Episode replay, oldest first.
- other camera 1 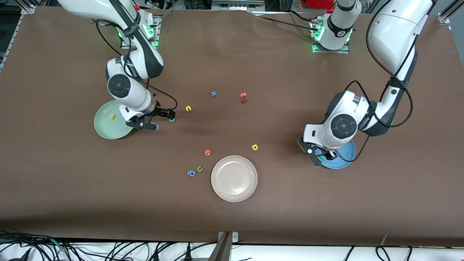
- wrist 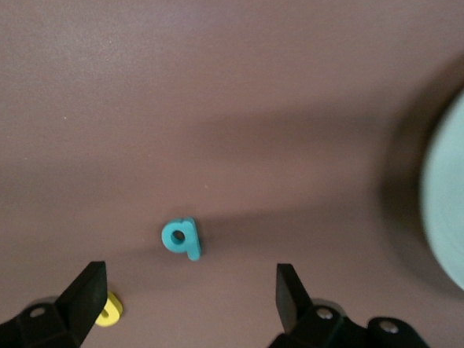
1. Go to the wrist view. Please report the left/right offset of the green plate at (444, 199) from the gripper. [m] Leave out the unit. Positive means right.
+0.168
